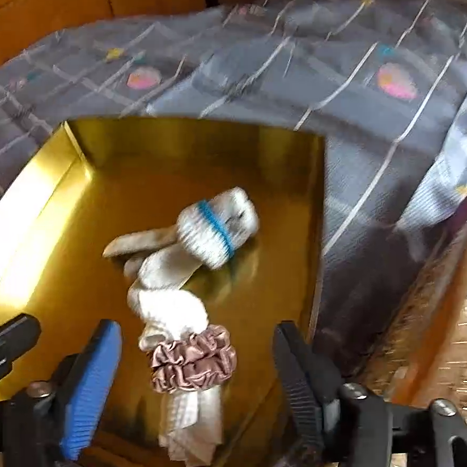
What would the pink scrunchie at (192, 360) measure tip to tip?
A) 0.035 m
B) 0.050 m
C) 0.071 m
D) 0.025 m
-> B) 0.050 m
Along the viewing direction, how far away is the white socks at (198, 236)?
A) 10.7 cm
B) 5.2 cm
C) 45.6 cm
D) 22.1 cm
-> D) 22.1 cm
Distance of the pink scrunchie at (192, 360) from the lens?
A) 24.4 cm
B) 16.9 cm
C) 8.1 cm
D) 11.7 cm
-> B) 16.9 cm
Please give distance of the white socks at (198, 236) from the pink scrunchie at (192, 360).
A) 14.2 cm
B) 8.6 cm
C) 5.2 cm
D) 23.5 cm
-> B) 8.6 cm
